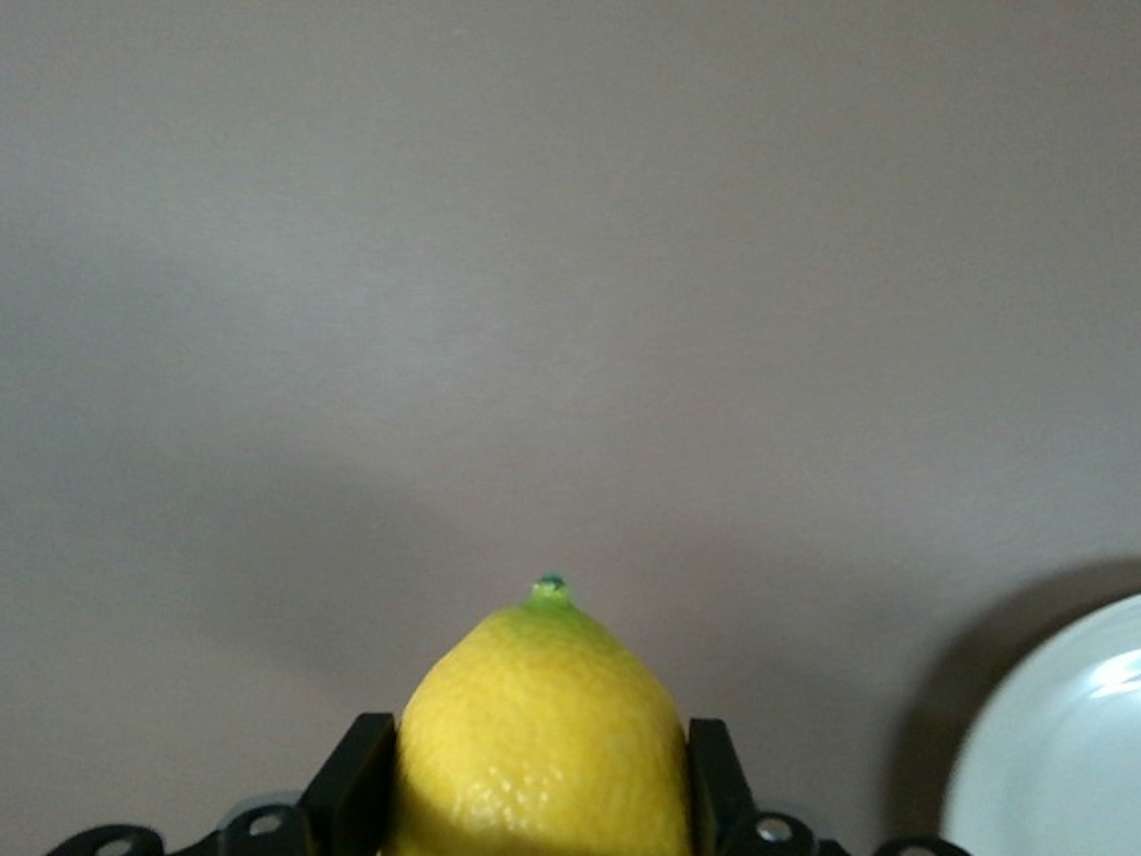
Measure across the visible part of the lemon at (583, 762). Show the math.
Real span ~ 5.3 cm
Endpoints: (397, 762), (684, 762)
Span in pixels = 684 - 397 = 287 px
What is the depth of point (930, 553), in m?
0.302
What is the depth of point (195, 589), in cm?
31.7
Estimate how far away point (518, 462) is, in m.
0.309
